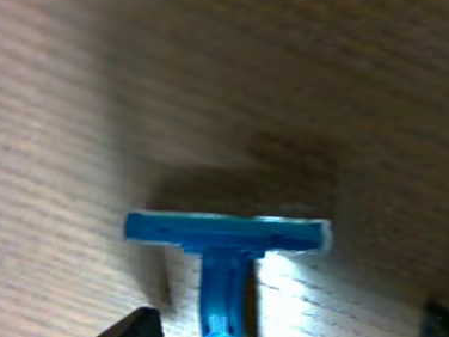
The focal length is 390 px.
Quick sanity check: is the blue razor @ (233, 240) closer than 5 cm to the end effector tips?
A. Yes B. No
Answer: A
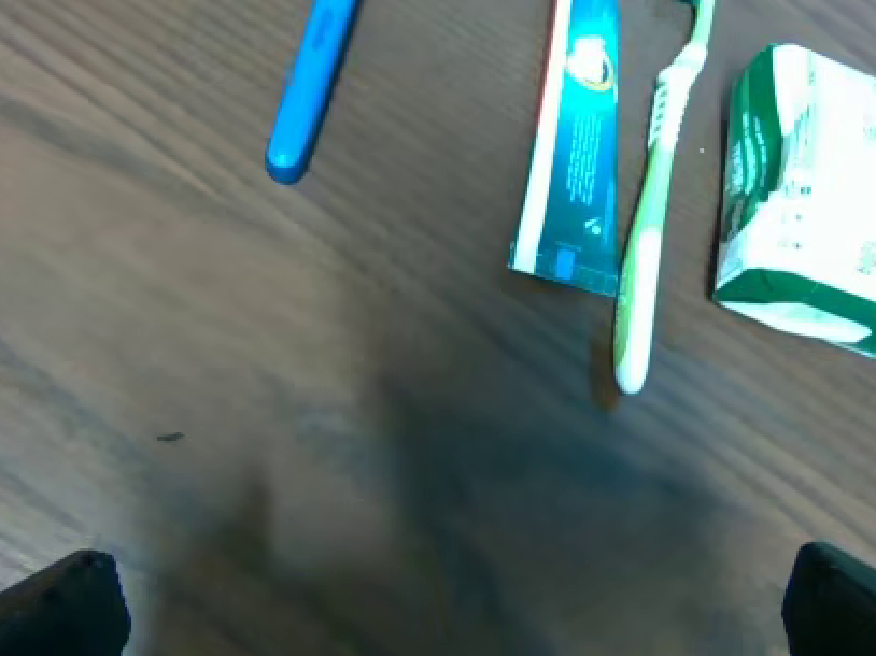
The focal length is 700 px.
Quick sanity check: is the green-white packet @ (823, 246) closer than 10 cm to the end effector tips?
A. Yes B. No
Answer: B
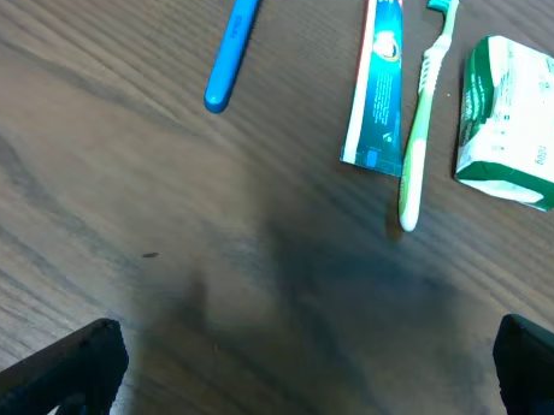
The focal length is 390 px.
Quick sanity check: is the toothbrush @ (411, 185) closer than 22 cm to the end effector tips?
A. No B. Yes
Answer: B
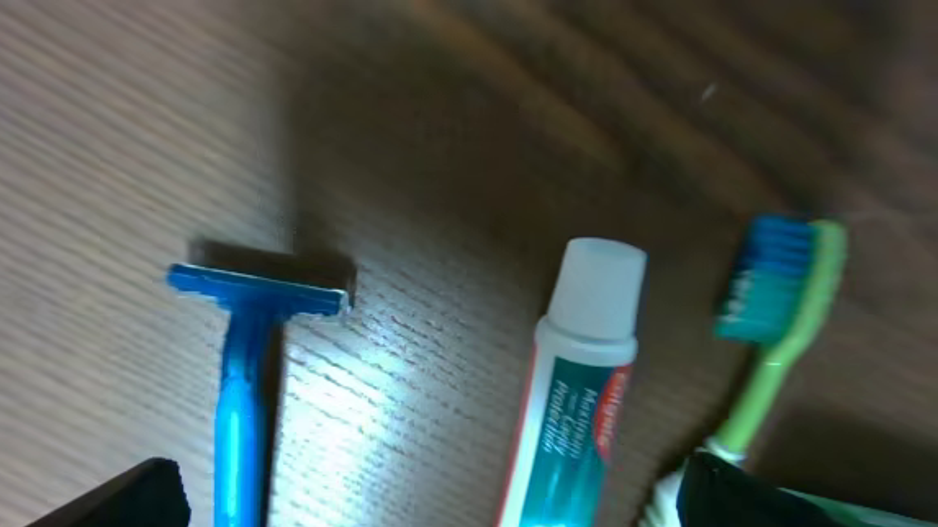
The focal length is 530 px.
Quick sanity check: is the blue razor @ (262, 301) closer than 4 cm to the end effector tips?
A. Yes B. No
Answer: B
